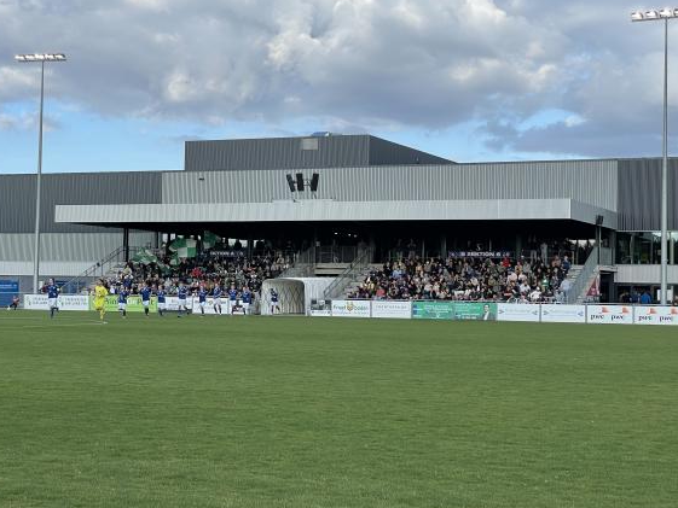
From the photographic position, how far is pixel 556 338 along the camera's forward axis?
41.0 m

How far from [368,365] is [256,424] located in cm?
1114

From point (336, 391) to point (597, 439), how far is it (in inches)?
255

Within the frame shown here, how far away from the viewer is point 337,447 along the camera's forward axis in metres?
13.4

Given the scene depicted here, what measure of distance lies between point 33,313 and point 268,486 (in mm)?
55212

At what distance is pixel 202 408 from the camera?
1704cm

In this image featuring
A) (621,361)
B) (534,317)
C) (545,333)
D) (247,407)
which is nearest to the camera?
(247,407)

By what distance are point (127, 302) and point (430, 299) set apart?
19.0 metres

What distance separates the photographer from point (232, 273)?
7512 cm

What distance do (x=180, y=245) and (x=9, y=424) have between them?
65019 mm

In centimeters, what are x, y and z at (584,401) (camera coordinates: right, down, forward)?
(410, 246, 1880)

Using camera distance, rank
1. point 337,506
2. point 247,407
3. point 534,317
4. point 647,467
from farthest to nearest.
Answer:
1. point 534,317
2. point 247,407
3. point 647,467
4. point 337,506

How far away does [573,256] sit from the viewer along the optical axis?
232 ft

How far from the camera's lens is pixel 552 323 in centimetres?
5582

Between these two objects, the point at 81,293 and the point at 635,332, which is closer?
the point at 635,332

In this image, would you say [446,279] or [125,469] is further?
[446,279]

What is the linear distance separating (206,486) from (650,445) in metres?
5.86

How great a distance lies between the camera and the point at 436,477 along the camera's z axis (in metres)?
11.5

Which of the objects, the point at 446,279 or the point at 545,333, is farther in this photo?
the point at 446,279

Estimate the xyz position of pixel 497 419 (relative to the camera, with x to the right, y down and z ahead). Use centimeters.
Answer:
(227, 238, 1615)

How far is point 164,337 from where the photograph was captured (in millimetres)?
38119

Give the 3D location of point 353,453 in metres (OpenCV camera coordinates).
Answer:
(0.17, 2.29, 12.96)

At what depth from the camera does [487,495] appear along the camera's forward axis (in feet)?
34.9
